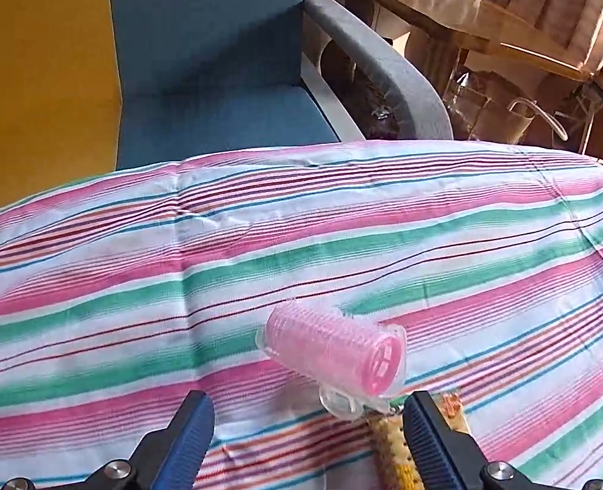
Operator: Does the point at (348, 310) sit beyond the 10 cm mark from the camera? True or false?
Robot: true
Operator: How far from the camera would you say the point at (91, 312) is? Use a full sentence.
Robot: Looking through the camera, the point at (91, 312) is about 19.2 cm away.
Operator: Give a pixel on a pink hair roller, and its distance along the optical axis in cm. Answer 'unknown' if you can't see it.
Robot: (335, 349), 14.0 cm
